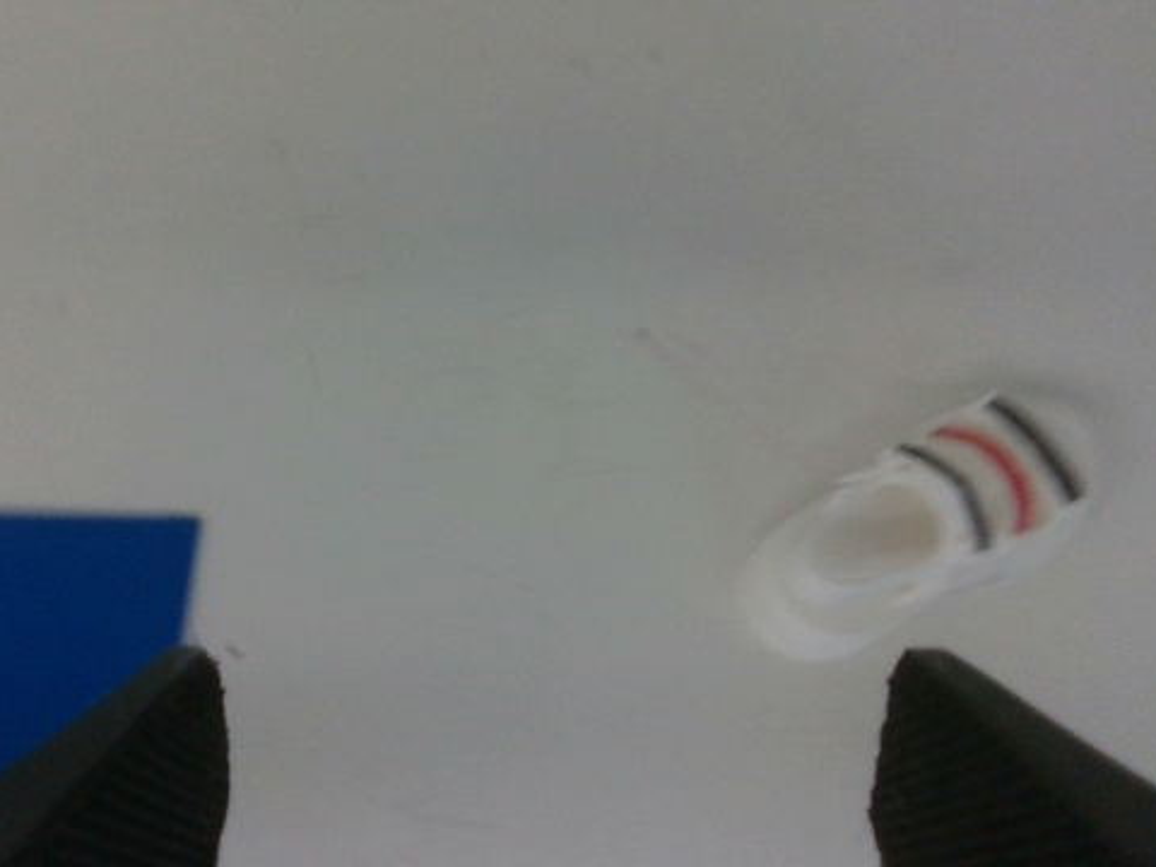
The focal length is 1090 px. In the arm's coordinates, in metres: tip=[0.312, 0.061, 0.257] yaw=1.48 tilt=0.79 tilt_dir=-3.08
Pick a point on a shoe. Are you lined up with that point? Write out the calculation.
Shoe: at (923, 523)
Going straight down, the gripper lands at: (644, 860)
Error right in the picture ≈ 0.094 m
Error up in the picture ≈ 0.096 m
Picture right, in the arm's axes = (cos(yaw), sin(yaw)) = (cos(1.48), sin(1.48)) = (0.091, 0.996)
Picture up, in the arm's axes = (-sin(yaw), cos(yaw)) = (-0.996, 0.091)
Move = error right · picture right + error up · picture up = 0.094 · (0.091, 0.996) + 0.096 · (-0.996, 0.091) = (-0.087, 0.102) m
Target = tip + move = (0.312, 0.061) + (-0.087, 0.102) = (0.225, 0.163) m
Distance to move = √((-0.087)² + 0.102²) = 0.134 m
Lined up (within 0.02 m)? 0.134 ≥ 0.02, so no
